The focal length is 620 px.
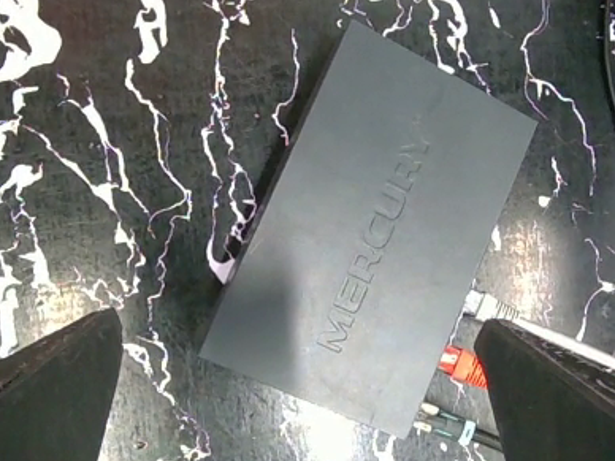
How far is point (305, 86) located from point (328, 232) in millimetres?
73

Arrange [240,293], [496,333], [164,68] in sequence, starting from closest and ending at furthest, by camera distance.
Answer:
[496,333]
[240,293]
[164,68]

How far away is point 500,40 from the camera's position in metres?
0.31

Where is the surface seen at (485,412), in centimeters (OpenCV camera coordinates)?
(8.8, 9.0, 30.2)

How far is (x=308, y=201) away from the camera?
262mm

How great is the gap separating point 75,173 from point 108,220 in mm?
25

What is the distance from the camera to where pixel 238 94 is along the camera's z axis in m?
0.28

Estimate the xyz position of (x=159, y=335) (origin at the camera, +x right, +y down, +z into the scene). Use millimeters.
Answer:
(-65, 46, 272)

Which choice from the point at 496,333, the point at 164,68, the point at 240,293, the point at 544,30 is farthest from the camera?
the point at 544,30

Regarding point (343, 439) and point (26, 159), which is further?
point (343, 439)

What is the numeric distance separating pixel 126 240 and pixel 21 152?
57 mm

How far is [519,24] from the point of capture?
314 millimetres

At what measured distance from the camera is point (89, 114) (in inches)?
10.62

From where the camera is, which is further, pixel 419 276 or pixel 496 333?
pixel 419 276

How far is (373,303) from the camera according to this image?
0.27m

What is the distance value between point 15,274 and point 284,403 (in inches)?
5.12

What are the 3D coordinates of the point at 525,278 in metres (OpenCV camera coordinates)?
(0.110, 0.024, 0.309)

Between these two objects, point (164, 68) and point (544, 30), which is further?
point (544, 30)

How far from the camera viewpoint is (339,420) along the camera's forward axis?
0.940 feet

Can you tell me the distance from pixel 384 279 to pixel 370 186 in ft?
0.13

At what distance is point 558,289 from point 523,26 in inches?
5.31

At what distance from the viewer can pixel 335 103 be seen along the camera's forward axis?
0.871 feet

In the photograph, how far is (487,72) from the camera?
1.015 feet
